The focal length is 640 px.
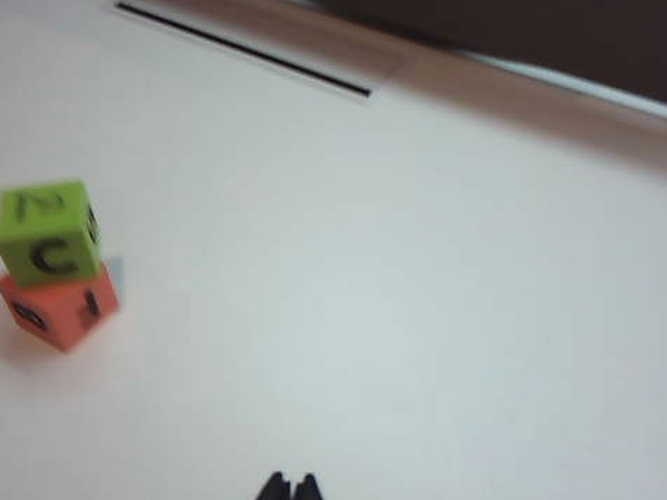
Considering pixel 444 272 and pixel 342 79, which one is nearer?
pixel 444 272

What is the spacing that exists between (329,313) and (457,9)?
422mm

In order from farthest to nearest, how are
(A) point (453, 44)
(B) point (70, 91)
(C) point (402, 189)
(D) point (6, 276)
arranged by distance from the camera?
(A) point (453, 44), (B) point (70, 91), (C) point (402, 189), (D) point (6, 276)

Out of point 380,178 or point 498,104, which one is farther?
point 498,104

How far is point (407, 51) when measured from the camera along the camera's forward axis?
0.784m

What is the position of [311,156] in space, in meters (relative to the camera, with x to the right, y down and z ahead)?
(-0.022, -0.094, 0.637)

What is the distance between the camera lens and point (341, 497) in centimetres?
40.0

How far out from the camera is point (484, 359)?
0.476 meters

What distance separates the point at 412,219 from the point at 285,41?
33.6cm

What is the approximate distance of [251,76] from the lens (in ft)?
2.398

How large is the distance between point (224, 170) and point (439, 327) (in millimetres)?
261

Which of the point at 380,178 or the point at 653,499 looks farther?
the point at 380,178

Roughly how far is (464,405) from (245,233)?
0.239 m

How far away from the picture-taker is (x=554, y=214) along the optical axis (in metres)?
0.590

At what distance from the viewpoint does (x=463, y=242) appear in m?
0.561

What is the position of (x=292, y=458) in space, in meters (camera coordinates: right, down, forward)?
(-0.027, 0.136, 0.417)

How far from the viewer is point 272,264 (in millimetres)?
536

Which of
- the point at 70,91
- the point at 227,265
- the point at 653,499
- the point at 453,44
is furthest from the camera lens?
the point at 453,44

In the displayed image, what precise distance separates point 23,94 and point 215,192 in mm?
261

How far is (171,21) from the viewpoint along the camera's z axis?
807mm

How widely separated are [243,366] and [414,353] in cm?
12.7

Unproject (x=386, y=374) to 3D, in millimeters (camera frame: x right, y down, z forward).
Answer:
(38, 91, 463)

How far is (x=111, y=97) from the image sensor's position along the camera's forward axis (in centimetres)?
69.2
